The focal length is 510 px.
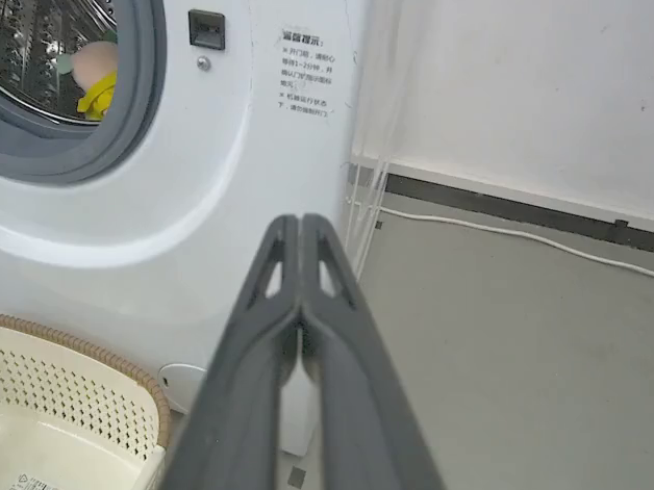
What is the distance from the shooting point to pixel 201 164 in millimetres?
377

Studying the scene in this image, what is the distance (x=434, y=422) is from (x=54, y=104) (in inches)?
23.54

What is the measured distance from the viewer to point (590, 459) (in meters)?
0.641

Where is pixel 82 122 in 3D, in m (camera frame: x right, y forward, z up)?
(-0.243, 0.490, 0.124)

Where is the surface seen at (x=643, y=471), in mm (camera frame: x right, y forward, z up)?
(382, 636, -275)

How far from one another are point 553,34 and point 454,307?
16.02 inches

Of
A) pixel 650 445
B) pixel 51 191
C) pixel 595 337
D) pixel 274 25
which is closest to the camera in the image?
pixel 274 25

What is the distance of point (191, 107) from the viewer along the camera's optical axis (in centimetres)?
35.3

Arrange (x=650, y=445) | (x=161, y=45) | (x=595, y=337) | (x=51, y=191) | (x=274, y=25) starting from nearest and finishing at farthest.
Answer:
(x=274, y=25)
(x=161, y=45)
(x=51, y=191)
(x=650, y=445)
(x=595, y=337)

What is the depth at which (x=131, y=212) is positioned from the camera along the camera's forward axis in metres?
0.432

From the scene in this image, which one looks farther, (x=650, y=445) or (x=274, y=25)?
(x=650, y=445)

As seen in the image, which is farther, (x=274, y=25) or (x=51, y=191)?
(x=51, y=191)

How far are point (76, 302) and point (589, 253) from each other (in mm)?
768

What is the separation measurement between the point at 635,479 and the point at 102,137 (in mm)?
699

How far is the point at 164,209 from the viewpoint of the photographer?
41.6 centimetres

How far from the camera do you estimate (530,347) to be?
29.37 inches

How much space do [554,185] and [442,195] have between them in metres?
0.176

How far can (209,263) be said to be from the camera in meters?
0.414

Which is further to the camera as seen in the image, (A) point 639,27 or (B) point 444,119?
(B) point 444,119

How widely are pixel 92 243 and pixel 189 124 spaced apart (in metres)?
0.184

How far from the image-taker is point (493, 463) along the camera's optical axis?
2.063 feet

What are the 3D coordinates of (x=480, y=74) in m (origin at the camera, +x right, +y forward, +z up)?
(0.229, 0.774, 0.258)

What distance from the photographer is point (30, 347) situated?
52.2 centimetres
